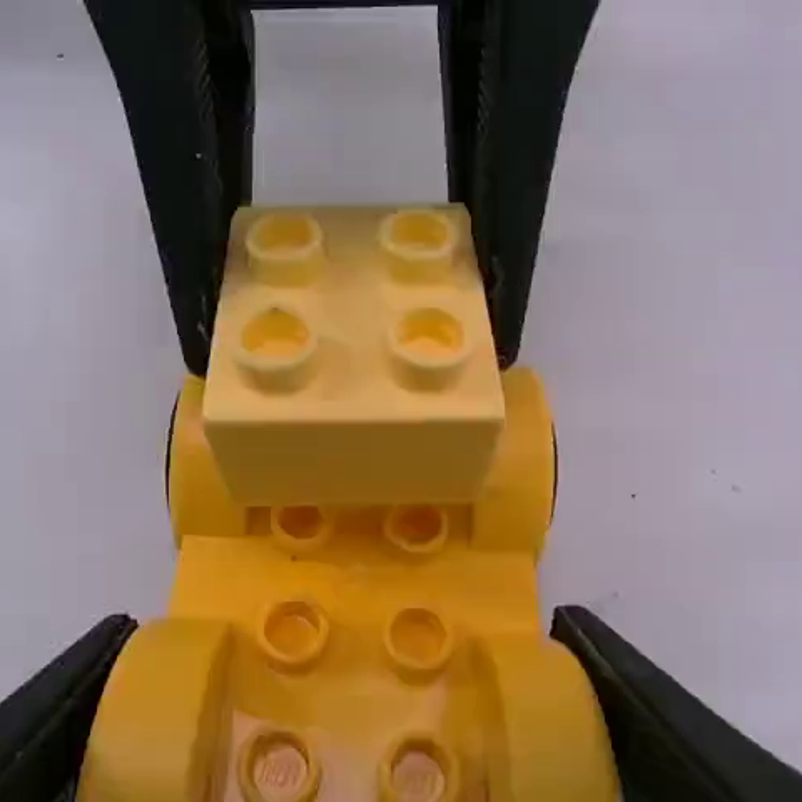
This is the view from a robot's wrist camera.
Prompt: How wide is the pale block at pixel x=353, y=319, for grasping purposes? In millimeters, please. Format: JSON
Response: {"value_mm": 32}

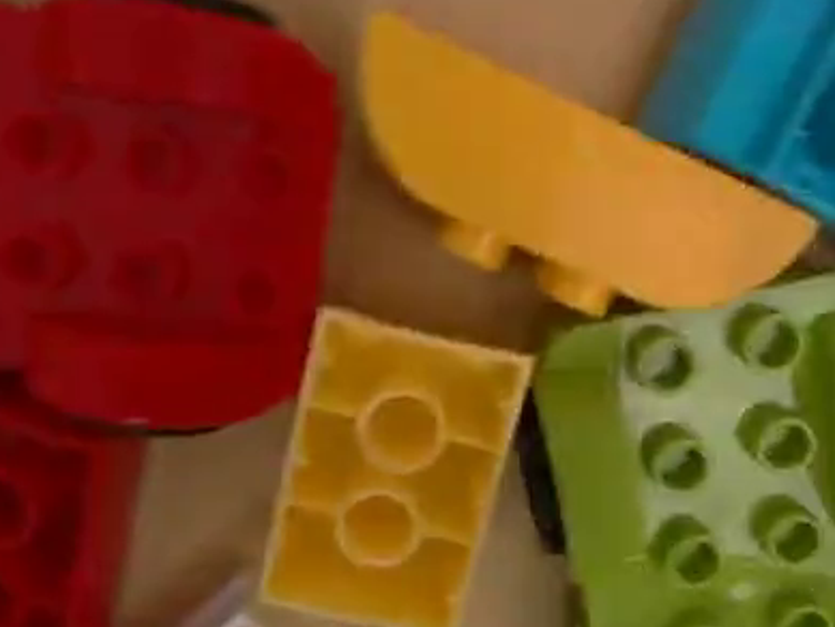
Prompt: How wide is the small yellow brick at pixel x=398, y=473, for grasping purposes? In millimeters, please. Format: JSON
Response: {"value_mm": 32}

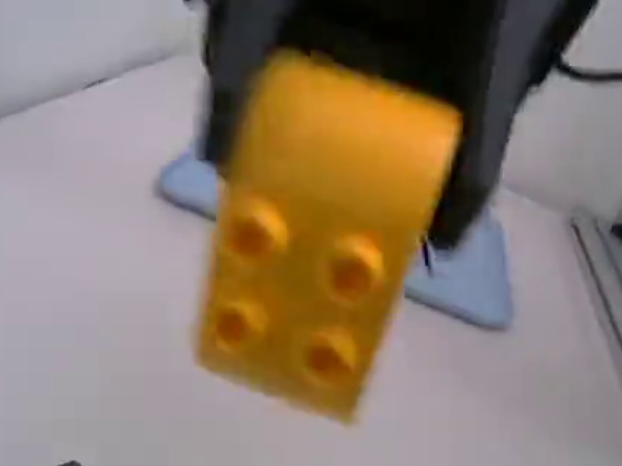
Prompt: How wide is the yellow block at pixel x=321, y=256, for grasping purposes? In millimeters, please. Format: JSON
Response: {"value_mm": 30}

